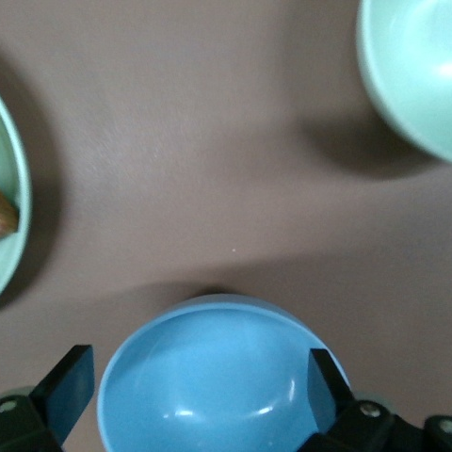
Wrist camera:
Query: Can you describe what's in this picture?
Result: A blue bowl sits between the dark jaws of a gripper on a plain greyish-brown surface, with parts of two pale green dishes showing at the left and upper right edges.
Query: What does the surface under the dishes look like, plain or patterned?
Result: It looks plain, with no printed pattern.
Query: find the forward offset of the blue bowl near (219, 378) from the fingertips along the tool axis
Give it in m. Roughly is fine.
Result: 0.06 metres
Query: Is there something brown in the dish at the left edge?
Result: Yes, part of a brown object is visible in it.
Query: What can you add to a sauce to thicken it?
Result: Cornflour mixed with cold water
